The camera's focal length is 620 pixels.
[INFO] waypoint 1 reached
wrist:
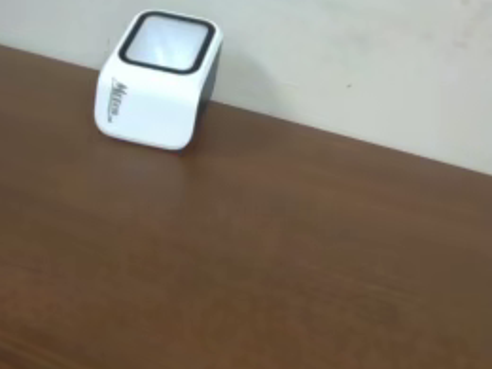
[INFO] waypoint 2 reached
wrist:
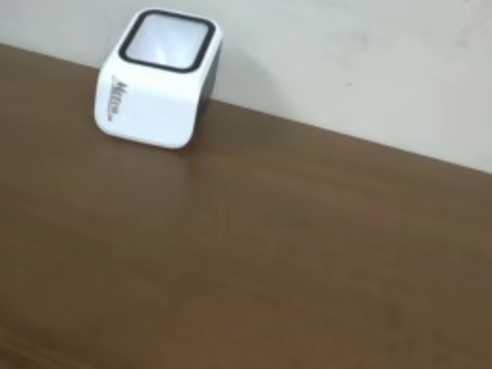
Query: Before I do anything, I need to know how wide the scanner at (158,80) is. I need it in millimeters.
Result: Approximately 95 mm.
